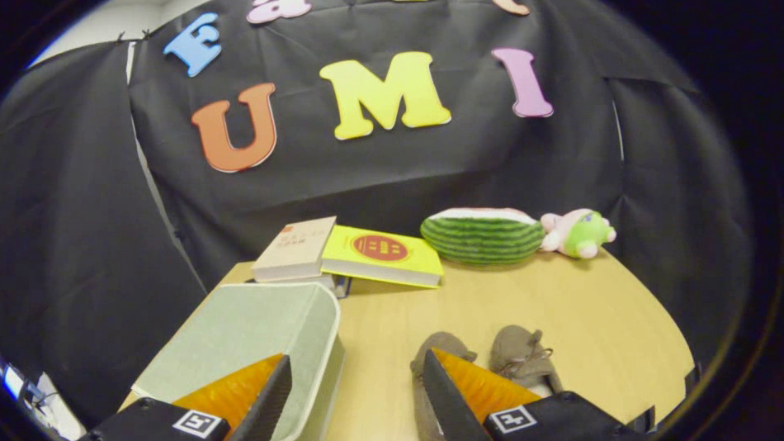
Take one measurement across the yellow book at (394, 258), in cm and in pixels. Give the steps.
Actual size ≈ 26.7 cm
Opposite edges: (324, 247), (441, 266)
Size in pixels = √((441 − 324)² + (266 − 247)²) = 119 px
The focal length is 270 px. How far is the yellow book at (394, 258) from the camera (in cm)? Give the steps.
Distance from the camera = focal length × actual size / size in pixels = 270 × 26.7 / 119 = 60.6 cm
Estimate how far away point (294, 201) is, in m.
0.840
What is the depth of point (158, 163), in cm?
79.8
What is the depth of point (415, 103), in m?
0.665
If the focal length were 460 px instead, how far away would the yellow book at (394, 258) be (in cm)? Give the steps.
Distance from the camera = focal length × actual size / size in pixels = 460 × 26.7 / 119 = 103.2 cm
